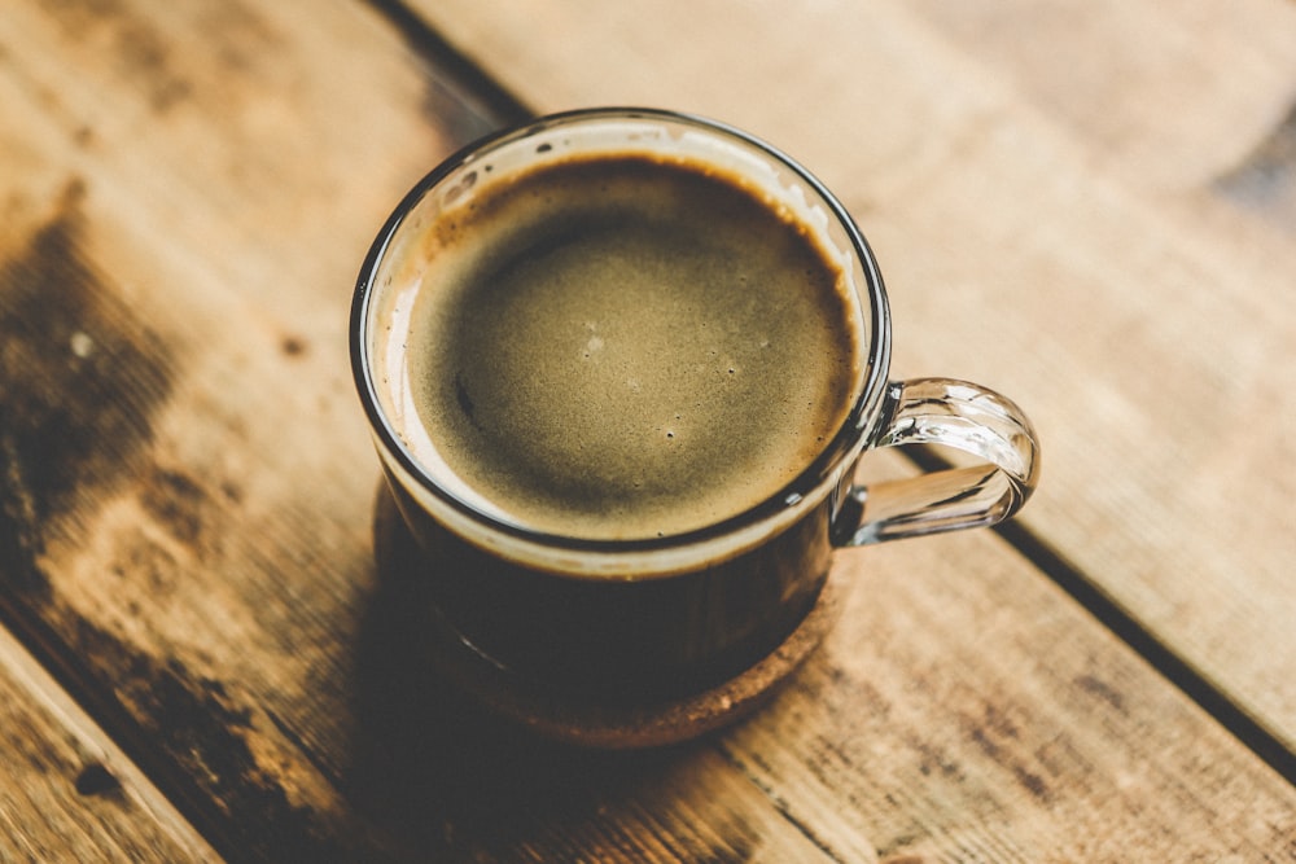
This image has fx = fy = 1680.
Please compute the straight-line distance between the foam on coffee seen at x=621, y=347 and the glass mug seen at x=688, y=570.
a. 0.044 m
b. 0.028 m
Answer:
a.
what is distance of the glass mug seen at x=688, y=570 to the camera
a. 0.124 m
b. 0.255 m
Answer:
b.
how far is the rim of mug seen at x=652, y=545 from the glass handle seen at x=950, y=485 in real life
a. 0.149 m
b. 0.069 m
Answer:
b.
Quick one: depth of the glass handle?
a. 0.421 m
b. 0.200 m
c. 0.137 m
d. 0.290 m
Answer:
d.
Compute the norm of the vector from the spot at x=596, y=237 to the spot at x=147, y=351.
a. 0.206 m
b. 0.100 m
Answer:
b.
Depth comparison between the spot at x=1265, y=273 and the foam on coffee: which is farther?
a. the foam on coffee
b. the spot at x=1265, y=273
Answer:
b.
Is the rim of mug seen at x=652, y=545 further away from the camera than the spot at x=147, y=351?
a. Yes
b. No
Answer:
b.
Could you check which is nearer to the camera, the spot at x=626, y=57 or the spot at x=596, y=237?
a. the spot at x=596, y=237
b. the spot at x=626, y=57
Answer:
a.
